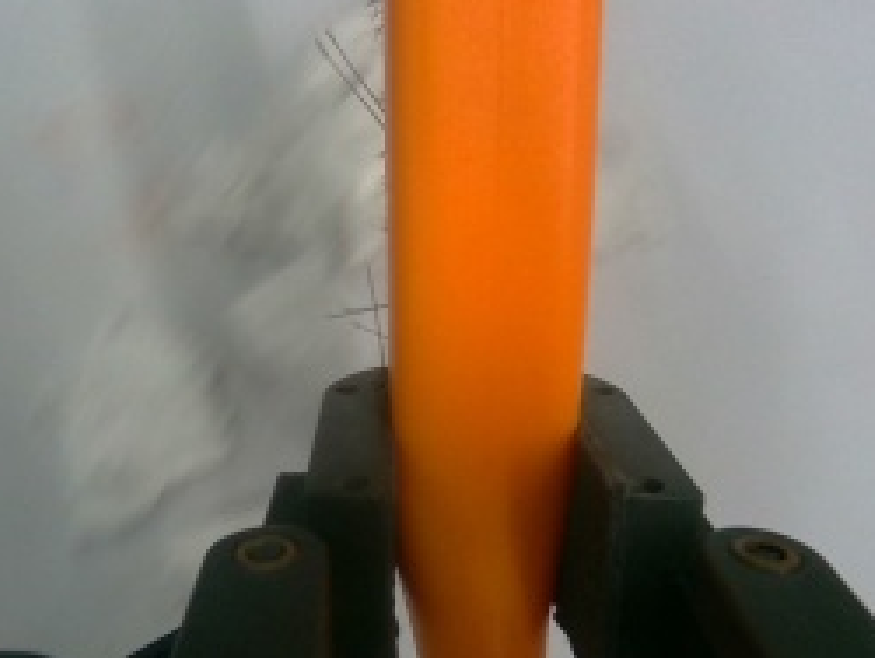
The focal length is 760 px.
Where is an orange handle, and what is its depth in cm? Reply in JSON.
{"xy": [491, 33], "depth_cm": 7.6}
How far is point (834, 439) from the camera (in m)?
0.241
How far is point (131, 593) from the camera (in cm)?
21.3
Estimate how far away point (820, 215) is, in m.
0.253
